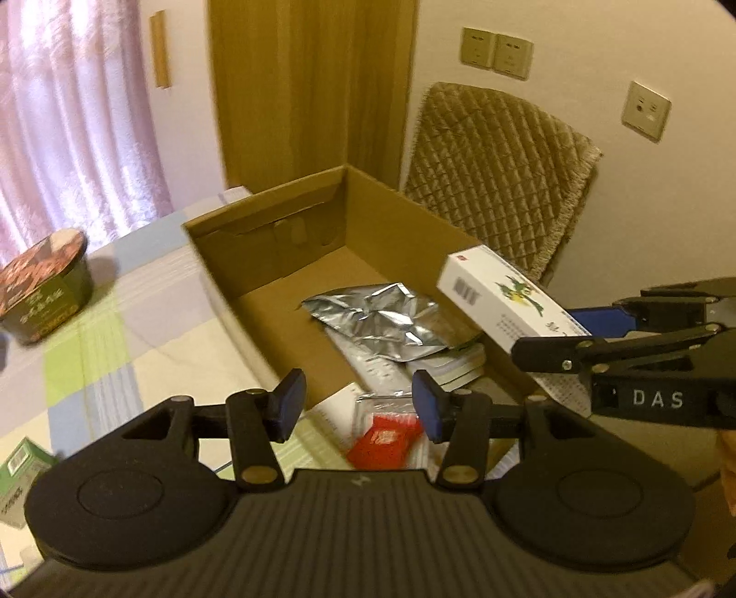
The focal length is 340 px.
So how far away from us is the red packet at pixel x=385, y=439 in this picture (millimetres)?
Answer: Roughly 219 millimeters
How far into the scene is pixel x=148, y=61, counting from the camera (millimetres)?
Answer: Roughly 765 millimeters
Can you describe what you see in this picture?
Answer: An open cardboard box with several packaged items inside sits on a checked tablecloth, while a second gripper on the right holds a white carton near its edge.
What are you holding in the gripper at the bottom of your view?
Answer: Nothing, its jaws are open.
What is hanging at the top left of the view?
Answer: It is a light pinkish-purple curtain.
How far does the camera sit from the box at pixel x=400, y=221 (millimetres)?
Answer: Roughly 376 millimeters
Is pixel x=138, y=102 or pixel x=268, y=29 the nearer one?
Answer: Pixel x=268, y=29
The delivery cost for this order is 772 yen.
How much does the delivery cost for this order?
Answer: 772 yen
